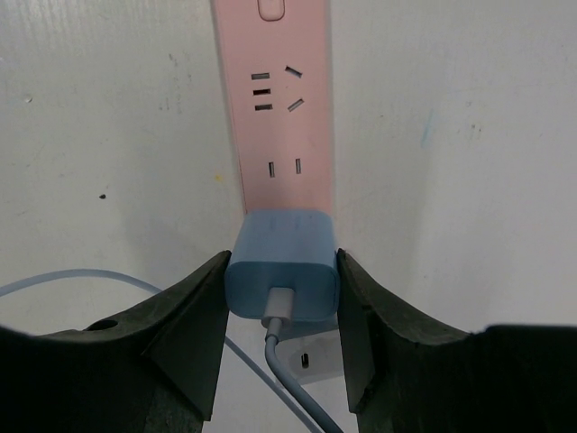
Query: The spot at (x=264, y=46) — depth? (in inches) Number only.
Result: 5.6
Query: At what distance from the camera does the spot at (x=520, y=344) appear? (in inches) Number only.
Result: 1.3
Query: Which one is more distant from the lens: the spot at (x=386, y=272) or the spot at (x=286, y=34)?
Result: spot at (x=386, y=272)
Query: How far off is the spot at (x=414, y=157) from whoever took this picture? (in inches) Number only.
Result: 8.1
